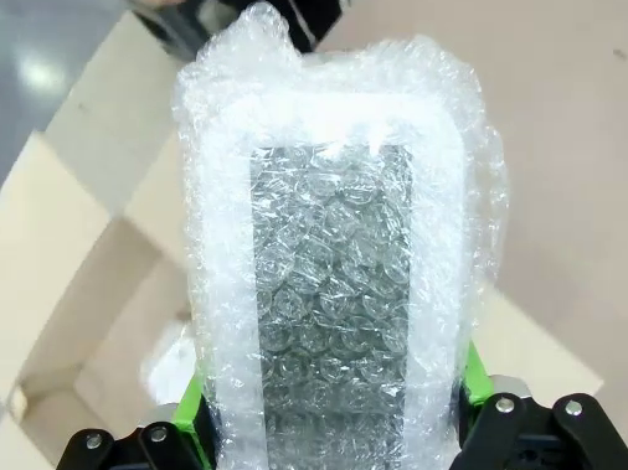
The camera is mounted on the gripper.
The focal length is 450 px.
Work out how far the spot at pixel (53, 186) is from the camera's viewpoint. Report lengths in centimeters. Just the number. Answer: 32.4
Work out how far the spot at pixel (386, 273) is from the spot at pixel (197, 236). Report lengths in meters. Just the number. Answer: 0.047
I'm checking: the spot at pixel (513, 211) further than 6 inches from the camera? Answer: yep
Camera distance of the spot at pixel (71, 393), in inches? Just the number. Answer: 17.1
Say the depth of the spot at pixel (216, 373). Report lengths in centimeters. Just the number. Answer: 11.3
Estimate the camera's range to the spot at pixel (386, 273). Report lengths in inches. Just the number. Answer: 4.2
